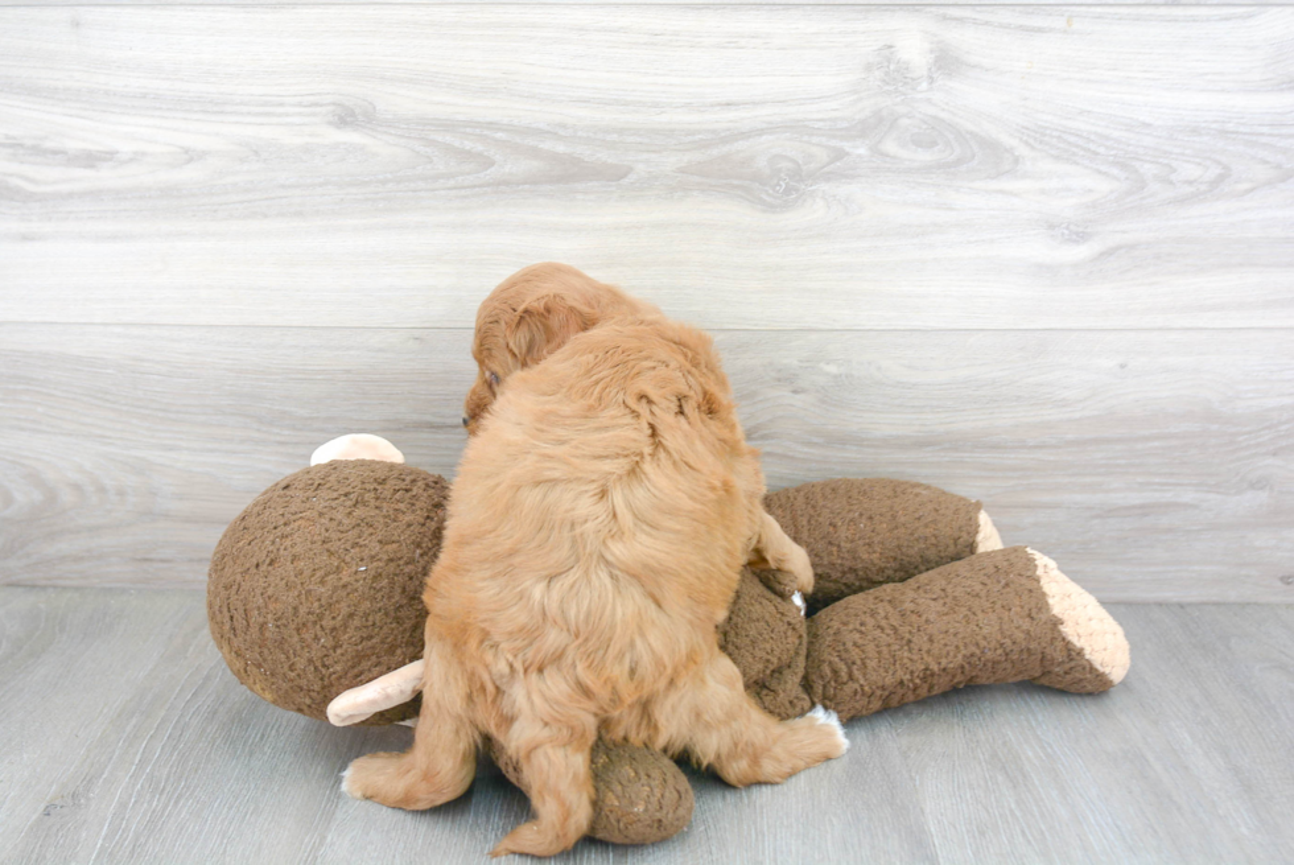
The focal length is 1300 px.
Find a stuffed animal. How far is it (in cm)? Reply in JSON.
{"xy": [848, 655], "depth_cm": 70.4}
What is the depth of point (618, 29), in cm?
74.6
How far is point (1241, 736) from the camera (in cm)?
71.2
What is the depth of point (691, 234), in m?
0.777
